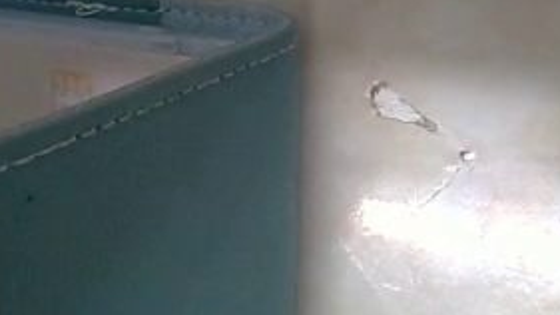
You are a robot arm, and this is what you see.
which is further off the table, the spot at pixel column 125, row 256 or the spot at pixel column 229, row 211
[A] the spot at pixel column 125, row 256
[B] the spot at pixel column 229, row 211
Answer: A
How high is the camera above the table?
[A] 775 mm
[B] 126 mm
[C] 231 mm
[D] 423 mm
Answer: B
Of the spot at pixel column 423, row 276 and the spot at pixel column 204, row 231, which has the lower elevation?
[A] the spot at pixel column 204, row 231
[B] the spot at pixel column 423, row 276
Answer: B
